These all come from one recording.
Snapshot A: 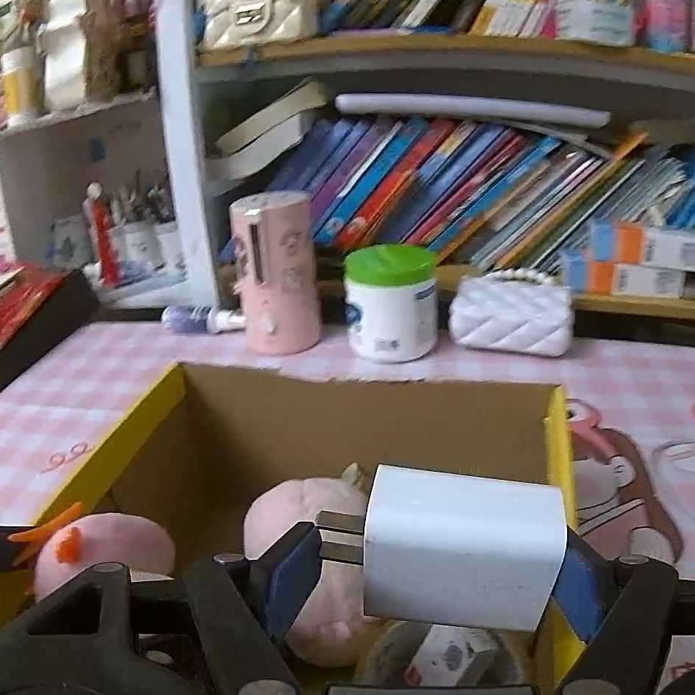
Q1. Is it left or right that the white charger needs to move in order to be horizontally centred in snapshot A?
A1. left

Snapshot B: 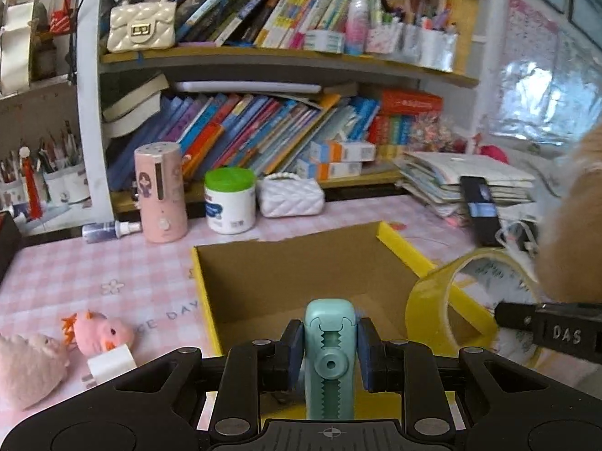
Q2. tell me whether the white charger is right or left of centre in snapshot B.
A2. left

